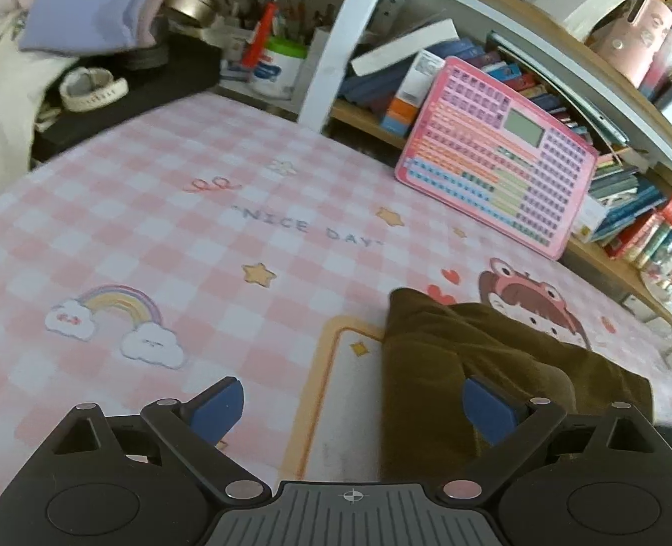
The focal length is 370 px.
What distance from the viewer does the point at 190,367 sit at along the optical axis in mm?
212

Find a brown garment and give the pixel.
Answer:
(479, 345)

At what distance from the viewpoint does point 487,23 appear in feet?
1.74

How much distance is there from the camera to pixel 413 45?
1.472 feet

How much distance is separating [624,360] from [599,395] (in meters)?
0.20

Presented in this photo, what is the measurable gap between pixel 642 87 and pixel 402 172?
437 mm

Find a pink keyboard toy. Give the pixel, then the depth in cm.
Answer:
(498, 156), 50.8 cm

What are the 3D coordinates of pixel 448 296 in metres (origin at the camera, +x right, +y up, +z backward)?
(0.112, -0.023, -0.363)

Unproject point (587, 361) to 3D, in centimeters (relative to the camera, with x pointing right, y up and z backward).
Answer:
(25.9, -8.9, -31.4)

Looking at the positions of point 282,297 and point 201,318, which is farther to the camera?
point 282,297

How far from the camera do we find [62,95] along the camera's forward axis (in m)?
0.32

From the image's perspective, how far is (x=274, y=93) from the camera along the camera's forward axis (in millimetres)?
589

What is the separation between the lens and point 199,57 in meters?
0.49

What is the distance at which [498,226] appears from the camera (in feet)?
1.75

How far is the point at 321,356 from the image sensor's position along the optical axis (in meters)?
0.26

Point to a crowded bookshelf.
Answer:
(653, 71)

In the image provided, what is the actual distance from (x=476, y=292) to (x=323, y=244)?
0.18 m

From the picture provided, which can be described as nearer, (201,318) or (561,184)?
(201,318)

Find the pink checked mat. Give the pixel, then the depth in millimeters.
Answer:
(153, 225), 286 millimeters

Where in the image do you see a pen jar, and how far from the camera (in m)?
[279,65], 0.555 m

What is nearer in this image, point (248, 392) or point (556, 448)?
point (556, 448)

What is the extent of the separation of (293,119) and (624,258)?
0.76m

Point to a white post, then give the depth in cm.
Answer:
(348, 30), 45.0 cm
